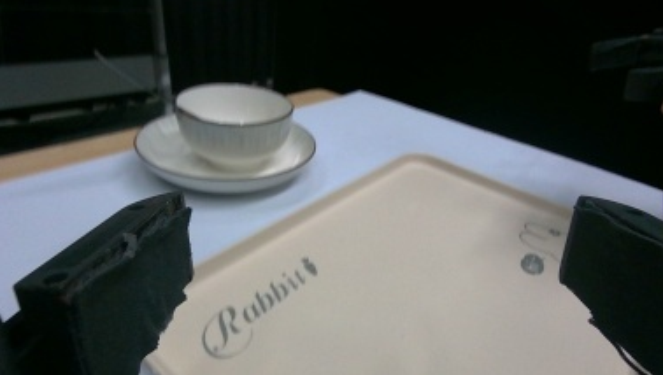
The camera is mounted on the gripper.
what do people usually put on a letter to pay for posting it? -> a postage stamp
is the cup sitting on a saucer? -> yes, it is
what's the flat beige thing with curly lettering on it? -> it's a tray with a raised rim.
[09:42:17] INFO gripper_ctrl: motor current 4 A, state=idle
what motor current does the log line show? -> the log shows a motor current of 4 A.
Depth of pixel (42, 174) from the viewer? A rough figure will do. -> The depth is 36 centimeters.
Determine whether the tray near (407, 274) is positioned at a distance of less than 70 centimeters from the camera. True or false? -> True.
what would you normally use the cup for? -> it's normally used for holding a drink like tea or coffee.
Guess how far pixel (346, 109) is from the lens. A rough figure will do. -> About 64 centimeters.
